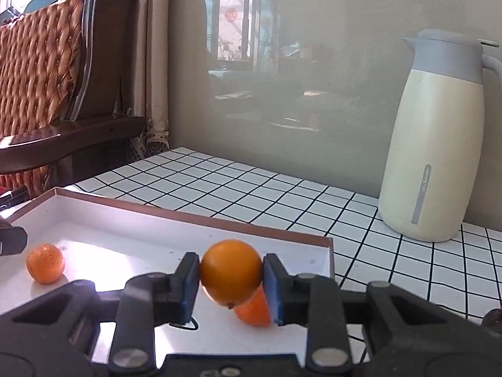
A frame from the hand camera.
Tearing strips off a print of this image starting at its top, which of the cream thermos jug or the orange at x=231, y=267 is torn away first? Answer: The cream thermos jug.
Of the orange at x=231, y=267 and the cream thermos jug, how many sit further left in the photo than the cream thermos jug: none or one? Answer: One.
Project the centers of the cream thermos jug and the orange at x=231, y=267 onto the image's horizontal axis. Which end of the resulting interval, right or left, comes from the orange at x=231, y=267? Answer: Left.
